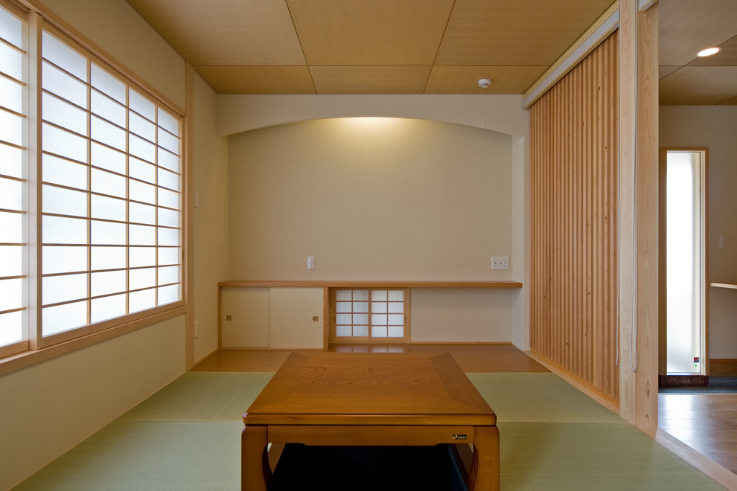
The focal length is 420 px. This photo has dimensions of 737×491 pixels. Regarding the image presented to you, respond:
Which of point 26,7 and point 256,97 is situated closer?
point 26,7

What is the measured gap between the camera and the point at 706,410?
275 cm

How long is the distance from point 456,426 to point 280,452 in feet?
2.68

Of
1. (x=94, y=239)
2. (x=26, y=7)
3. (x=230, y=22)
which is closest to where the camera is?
(x=26, y=7)

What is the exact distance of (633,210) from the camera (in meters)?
2.38

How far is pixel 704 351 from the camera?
384cm

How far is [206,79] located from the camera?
381 cm

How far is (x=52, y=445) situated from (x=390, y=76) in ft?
11.3

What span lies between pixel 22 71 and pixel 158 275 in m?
1.56

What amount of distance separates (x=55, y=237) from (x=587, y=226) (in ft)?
10.7

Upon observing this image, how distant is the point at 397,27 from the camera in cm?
290

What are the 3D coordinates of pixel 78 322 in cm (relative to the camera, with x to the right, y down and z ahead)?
(-154, 41, 223)

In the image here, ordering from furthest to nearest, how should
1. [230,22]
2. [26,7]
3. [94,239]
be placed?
1. [230,22]
2. [94,239]
3. [26,7]

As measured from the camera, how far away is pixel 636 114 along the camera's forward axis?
2359 millimetres

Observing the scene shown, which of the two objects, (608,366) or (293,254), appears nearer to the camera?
(608,366)

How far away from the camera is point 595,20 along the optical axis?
2812mm

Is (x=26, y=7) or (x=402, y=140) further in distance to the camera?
(x=402, y=140)

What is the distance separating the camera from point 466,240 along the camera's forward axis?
4422 mm

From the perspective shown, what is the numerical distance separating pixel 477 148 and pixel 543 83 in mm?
930

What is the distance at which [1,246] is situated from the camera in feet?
5.79

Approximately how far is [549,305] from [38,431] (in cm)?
356

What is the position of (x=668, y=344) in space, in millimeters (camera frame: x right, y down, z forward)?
(2786, 915, 3883)

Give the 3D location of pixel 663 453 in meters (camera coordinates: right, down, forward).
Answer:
(1.45, 1.02, 2.05)
